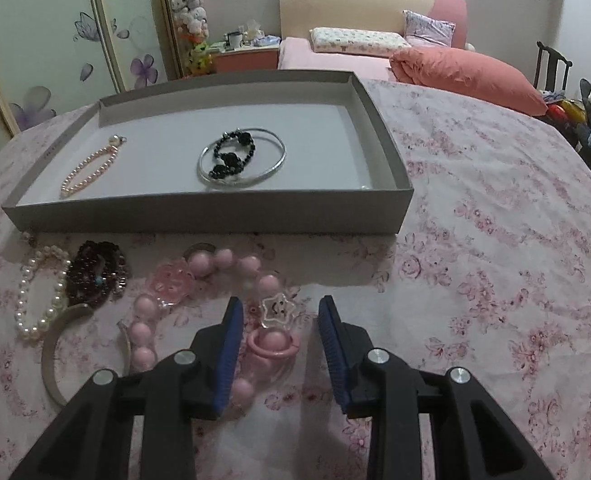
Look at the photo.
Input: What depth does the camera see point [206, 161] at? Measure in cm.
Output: 20.9 centimetres
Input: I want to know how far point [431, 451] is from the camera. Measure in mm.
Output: 85 millimetres
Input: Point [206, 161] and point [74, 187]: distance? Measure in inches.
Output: 5.2 inches
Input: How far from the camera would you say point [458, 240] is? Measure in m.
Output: 0.158 metres
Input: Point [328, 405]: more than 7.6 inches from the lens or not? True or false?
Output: false
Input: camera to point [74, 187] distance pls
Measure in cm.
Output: 19.3 centimetres
